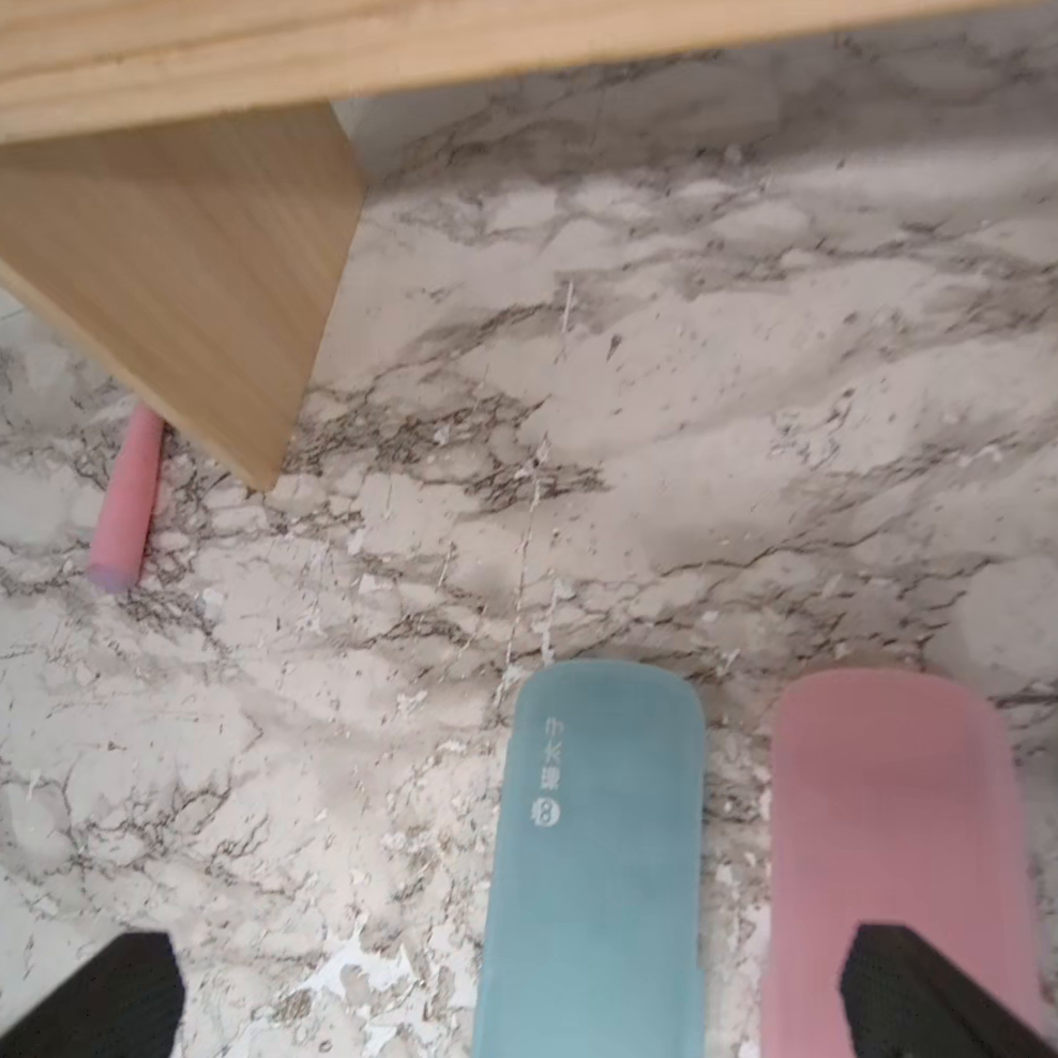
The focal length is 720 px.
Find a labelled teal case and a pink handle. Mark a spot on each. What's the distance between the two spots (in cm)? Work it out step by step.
Labelled teal case: pixel (588, 1038), depth ≈ 24.4 cm
Pink handle: pixel (132, 488), depth ≈ 39.2 cm
Offset across the image ≈ 29.7 cm
Depth offset = 39.2 − 24.4 = 14.8 cm
Total distance = √(offset across the image² + depth offset²) = √(29.7² + 14.8²) = 33.2 cm
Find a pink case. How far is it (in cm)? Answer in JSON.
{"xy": [895, 792], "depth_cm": 24.2}
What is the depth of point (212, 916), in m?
0.311
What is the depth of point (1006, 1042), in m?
0.071
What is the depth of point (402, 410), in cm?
37.8
